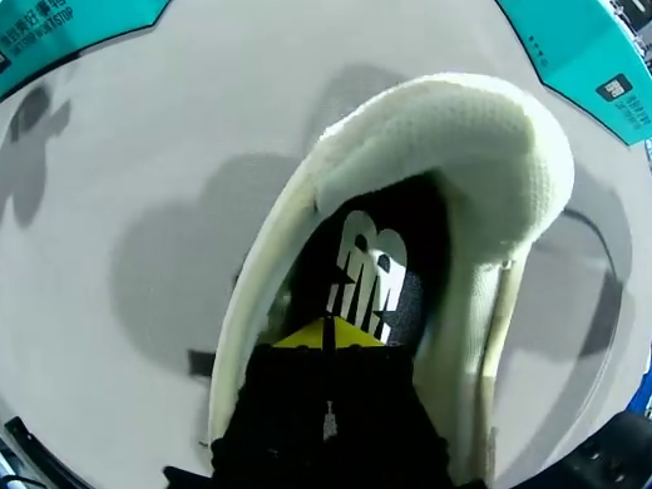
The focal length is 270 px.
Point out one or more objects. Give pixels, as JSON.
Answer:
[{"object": "shoe", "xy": [474, 161]}, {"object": "black insole", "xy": [368, 267]}]

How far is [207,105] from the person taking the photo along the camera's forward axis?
0.470 feet

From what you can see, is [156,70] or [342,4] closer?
[156,70]

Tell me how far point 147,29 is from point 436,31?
27.1 cm

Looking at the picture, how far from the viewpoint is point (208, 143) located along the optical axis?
0.467 feet

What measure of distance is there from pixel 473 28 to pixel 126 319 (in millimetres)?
399

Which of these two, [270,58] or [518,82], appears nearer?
[270,58]

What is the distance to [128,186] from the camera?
0.134 meters

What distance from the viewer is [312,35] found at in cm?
15.5

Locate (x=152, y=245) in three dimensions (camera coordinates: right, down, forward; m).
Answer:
(-0.104, 0.002, 0.135)

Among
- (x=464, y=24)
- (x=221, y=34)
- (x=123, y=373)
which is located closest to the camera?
(x=123, y=373)

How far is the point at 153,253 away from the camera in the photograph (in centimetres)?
13.5

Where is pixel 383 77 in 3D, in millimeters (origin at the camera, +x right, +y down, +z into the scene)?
(41, -118, 159)

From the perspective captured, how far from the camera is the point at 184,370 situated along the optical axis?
0.434 feet

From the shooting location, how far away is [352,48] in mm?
158

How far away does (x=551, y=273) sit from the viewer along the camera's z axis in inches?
6.56

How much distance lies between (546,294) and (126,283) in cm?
31.2

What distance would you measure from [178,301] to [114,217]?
71 mm
